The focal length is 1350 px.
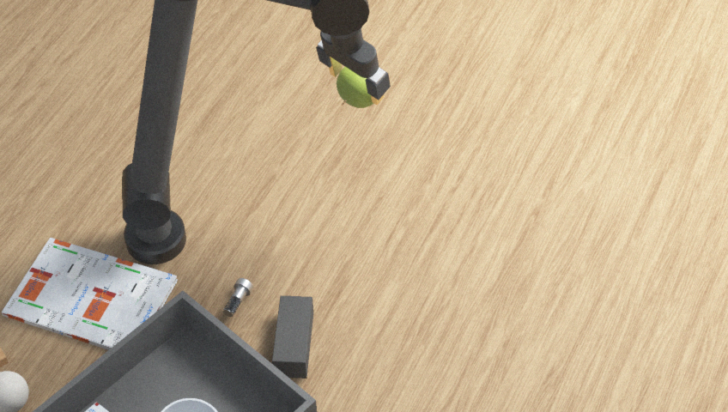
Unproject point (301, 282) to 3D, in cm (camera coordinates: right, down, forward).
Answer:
(-10.4, 12.9, 225.9)

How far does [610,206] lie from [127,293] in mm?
844

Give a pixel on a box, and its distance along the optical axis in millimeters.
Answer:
(294, 336), 2135 millimeters

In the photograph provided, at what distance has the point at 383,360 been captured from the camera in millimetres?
2160

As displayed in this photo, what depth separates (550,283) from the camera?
2.249 metres

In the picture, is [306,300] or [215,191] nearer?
[306,300]

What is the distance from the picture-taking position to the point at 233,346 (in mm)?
2118

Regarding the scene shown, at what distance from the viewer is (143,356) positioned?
2.161m

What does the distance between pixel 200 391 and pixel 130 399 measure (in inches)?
4.31

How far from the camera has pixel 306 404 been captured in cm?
202.4

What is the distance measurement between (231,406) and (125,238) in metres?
0.370

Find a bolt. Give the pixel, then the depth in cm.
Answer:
(238, 296), 221.4 cm

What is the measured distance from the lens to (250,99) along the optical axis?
8.291ft

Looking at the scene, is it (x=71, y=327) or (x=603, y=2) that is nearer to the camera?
(x=71, y=327)

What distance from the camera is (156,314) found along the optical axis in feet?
6.996

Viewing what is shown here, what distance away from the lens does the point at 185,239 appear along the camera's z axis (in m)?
2.304

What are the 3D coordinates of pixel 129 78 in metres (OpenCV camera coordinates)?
(-0.448, -0.243, 2.568)

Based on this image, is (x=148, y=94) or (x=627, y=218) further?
(x=627, y=218)

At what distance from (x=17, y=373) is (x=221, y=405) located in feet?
1.056
